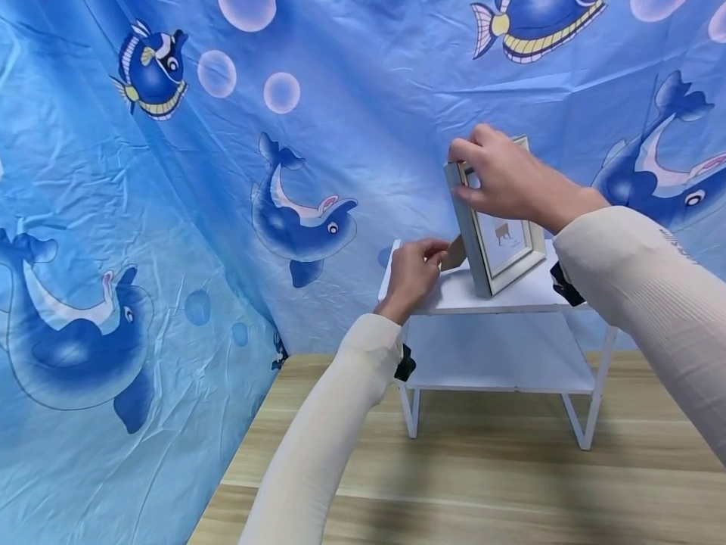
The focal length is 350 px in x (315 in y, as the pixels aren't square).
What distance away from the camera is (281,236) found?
2.408ft

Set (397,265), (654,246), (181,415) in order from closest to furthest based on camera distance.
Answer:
(654,246), (397,265), (181,415)

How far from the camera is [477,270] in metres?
0.45

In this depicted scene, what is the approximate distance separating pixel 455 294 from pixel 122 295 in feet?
1.62

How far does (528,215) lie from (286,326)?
69.2 centimetres

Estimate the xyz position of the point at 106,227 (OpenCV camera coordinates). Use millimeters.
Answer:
(-377, -74, 519)

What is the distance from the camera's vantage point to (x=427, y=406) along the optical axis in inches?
28.00

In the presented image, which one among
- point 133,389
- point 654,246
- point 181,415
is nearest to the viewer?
point 654,246

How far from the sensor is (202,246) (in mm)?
691

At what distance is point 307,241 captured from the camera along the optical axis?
73.3 cm

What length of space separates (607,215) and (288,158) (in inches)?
20.67

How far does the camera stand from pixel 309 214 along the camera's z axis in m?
0.70

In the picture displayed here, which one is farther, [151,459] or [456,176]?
[151,459]

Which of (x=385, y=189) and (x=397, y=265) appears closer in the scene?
(x=397, y=265)

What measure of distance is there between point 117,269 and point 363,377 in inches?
16.81

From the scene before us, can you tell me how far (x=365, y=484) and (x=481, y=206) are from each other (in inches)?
21.51

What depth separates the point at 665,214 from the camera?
1.941 ft

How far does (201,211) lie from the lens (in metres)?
0.76

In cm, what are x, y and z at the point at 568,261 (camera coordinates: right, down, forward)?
(16.3, -1.0, 27.9)

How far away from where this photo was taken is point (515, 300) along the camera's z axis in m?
0.46

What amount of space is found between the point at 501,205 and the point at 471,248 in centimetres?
11.2

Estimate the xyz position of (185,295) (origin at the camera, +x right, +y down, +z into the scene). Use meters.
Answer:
(-0.324, 0.047, 0.644)

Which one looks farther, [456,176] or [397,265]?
[397,265]
